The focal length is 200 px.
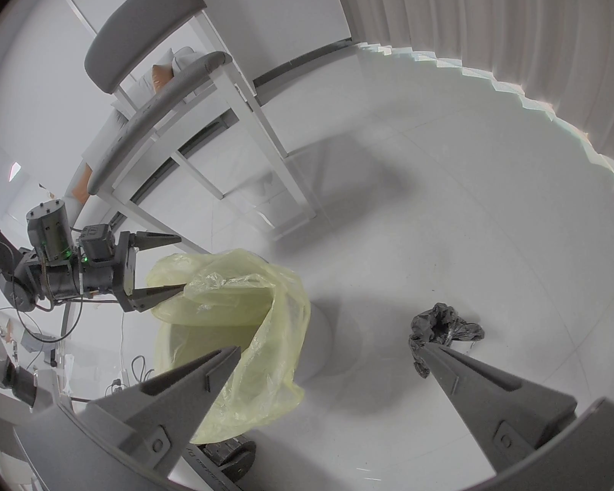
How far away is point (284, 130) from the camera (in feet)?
2.955

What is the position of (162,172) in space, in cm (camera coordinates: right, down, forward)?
(-134.3, -67.0, 155.4)

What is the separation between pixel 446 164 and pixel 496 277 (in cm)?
34.2

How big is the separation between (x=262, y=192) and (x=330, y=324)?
1.749 ft

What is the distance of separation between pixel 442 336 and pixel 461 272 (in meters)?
0.216

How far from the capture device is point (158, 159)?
1.019ft

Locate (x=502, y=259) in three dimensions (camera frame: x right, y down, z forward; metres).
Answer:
(0.414, 0.029, 0.300)

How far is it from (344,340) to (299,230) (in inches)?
12.40

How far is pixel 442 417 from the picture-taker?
9.08 inches

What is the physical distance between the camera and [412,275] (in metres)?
0.379

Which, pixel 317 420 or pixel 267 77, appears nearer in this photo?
pixel 317 420

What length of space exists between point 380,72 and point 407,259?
1201 mm

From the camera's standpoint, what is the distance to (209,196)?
2.938 feet

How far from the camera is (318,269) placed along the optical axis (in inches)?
18.96

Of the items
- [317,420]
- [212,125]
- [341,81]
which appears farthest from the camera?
[212,125]

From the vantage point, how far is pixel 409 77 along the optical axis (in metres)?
0.771

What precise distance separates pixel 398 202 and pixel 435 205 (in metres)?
0.096

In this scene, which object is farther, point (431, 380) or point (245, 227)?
point (245, 227)

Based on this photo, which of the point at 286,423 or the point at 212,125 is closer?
the point at 286,423

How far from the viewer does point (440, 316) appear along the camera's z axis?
193 millimetres

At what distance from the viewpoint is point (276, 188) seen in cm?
69.7

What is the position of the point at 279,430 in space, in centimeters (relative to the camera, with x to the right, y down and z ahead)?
(-7.3, 40.5, 33.4)

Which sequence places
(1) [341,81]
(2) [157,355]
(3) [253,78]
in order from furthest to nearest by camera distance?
(3) [253,78]
(1) [341,81]
(2) [157,355]
